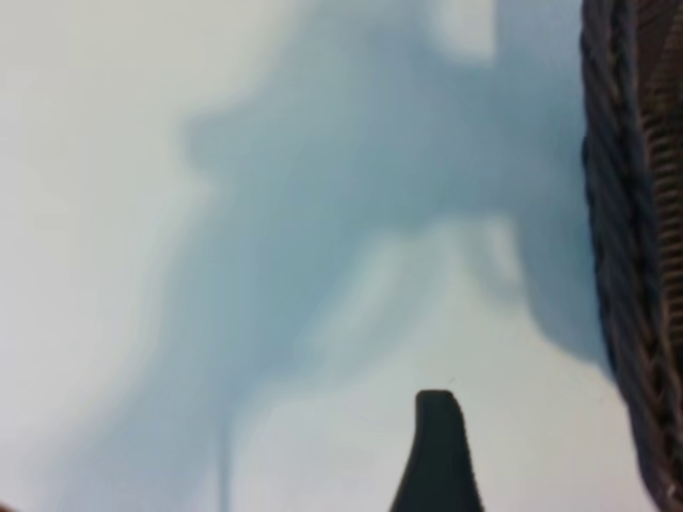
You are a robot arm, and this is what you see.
Query: The spot at (395, 392) is how far from the camera?
Result: 25.3 centimetres
Query: camera to the spot at (193, 482) distance pls
Result: 24.7 centimetres
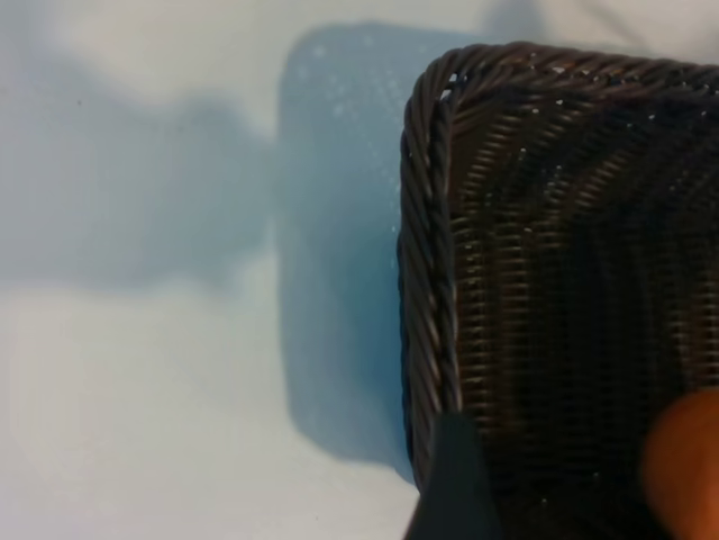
Query: The spot at (690, 243) is how far from the camera?
Result: 31.6 centimetres
Query: camera to the spot at (667, 269) distance pls
Result: 31.4 centimetres
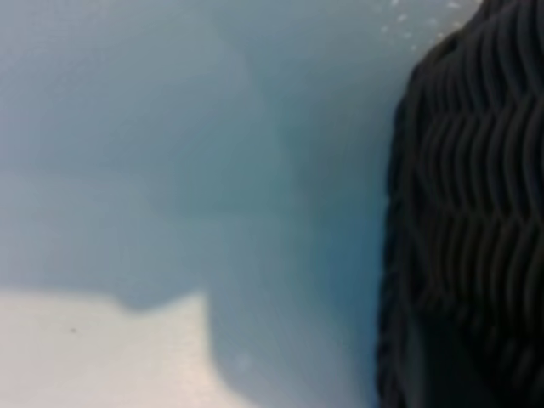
Query: The spot at (309, 220) is how far from the camera?
Result: 13.2 centimetres
Query: camera to the spot at (308, 121) distance pls
Result: 12.6 centimetres
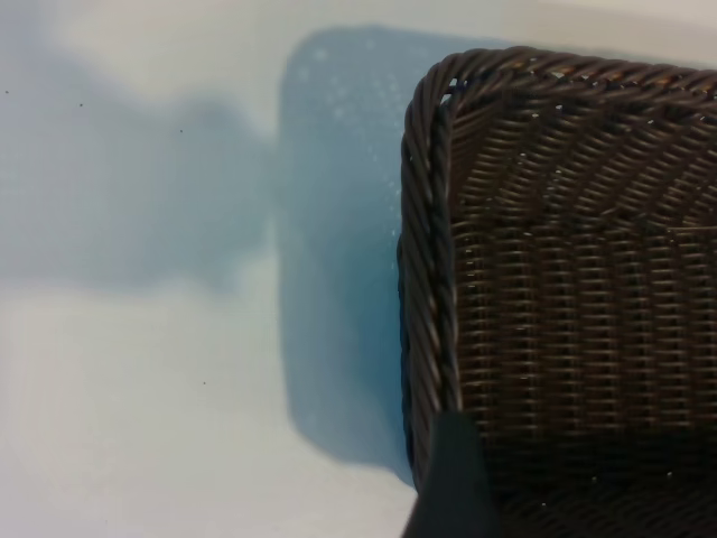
Query: The spot at (147, 363) is how far from the camera?
Result: 25.0 centimetres
Query: camera to the spot at (344, 342) distance pls
Result: 27.7 centimetres
